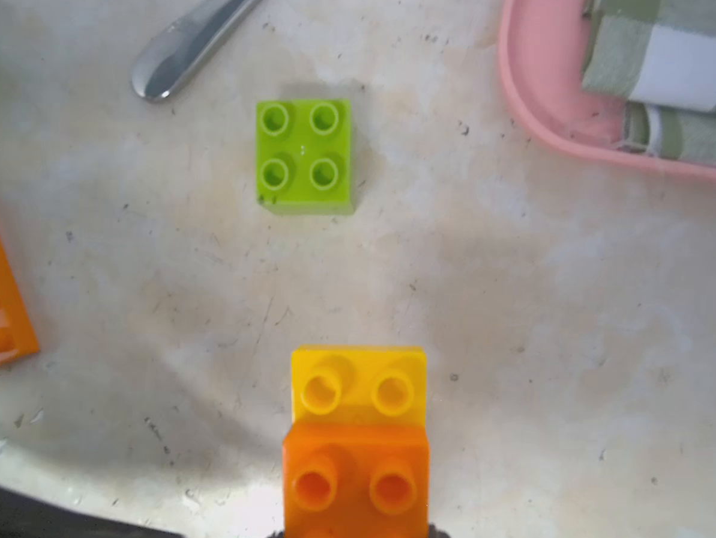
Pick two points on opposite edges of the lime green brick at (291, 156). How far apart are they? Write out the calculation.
Physical size ≈ 3.2 cm
Edge pixels: (256, 156), (351, 156)
Size in pixels = 351 - 256 = 95 px
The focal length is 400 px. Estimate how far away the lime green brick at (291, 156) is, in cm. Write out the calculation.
Distance from the camera = focal length · physical size / size in pixels = 400 · 3.2 / 95 = 13.5 cm
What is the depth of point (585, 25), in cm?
13.8
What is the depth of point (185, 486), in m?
0.16
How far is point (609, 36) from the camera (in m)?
0.12
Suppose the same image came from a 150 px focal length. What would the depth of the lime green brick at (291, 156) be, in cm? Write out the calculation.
Distance from the camera = focal length · physical size / size in pixels = 150 · 3.2 / 95 = 5.1 cm
